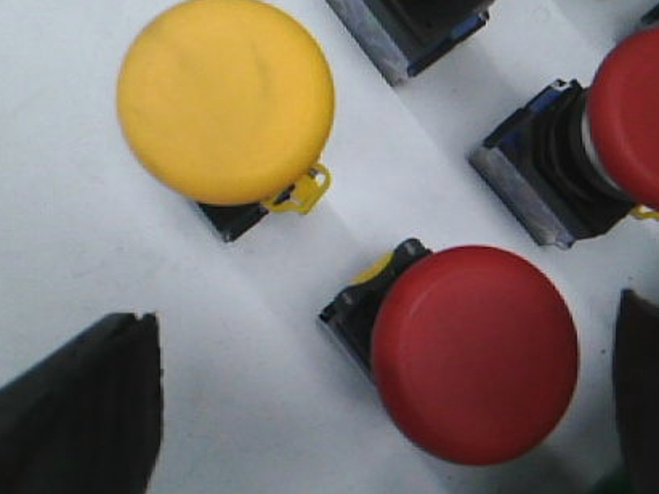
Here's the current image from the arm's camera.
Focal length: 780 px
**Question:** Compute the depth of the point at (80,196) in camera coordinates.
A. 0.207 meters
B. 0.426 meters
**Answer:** A. 0.207 meters

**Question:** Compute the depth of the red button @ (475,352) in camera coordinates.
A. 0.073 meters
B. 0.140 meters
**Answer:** B. 0.140 meters

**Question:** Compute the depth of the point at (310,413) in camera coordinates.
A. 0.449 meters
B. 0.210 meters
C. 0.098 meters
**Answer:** B. 0.210 meters

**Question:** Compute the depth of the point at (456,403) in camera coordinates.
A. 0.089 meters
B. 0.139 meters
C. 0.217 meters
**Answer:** B. 0.139 meters

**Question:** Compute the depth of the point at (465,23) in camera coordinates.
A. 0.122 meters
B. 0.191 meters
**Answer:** B. 0.191 meters

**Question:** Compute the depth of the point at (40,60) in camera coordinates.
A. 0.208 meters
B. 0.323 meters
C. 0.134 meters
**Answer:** A. 0.208 meters

